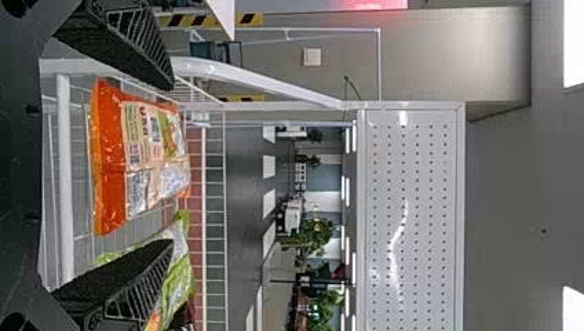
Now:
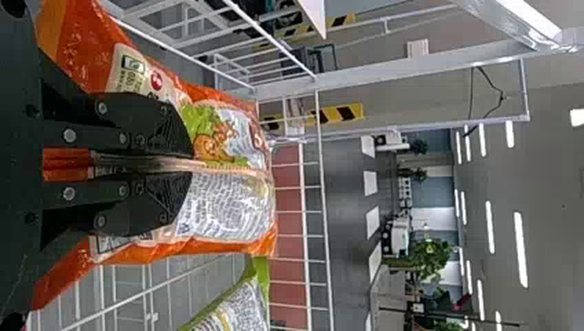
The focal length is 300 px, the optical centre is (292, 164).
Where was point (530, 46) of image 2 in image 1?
[327, 107]
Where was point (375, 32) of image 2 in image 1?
[278, 37]
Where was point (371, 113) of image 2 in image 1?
hidden
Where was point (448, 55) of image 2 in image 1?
[293, 105]
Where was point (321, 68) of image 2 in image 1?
[228, 59]
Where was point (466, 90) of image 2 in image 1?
[345, 97]
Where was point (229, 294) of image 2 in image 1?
[167, 227]
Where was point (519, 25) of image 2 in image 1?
[314, 103]
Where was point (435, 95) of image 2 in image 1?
hidden
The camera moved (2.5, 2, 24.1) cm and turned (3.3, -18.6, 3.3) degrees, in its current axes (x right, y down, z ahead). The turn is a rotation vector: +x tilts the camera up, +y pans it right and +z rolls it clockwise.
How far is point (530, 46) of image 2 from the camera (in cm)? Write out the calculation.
Match in image 1: (327, 107)
Lens distortion: small
Without the rotation = (327, 107) rotated by (-3.3, 18.6, -3.3) degrees = (429, 115)
Shift in x = 429 - 530 = -101 px
Pixels from centre = 429 - 292 = 137 px
Depth = (focal length * move right - pixels from centre * move ahead) / shift = (300 * 2.5 - 137 * 24.1) / (-101) = (750 - 3301.7) / (-101) = -2551.7 / (-101) = 25.3 cm
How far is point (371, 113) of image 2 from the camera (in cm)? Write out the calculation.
Match in image 1: hidden, so can't triangulate
Depth ~ 191.9 cm
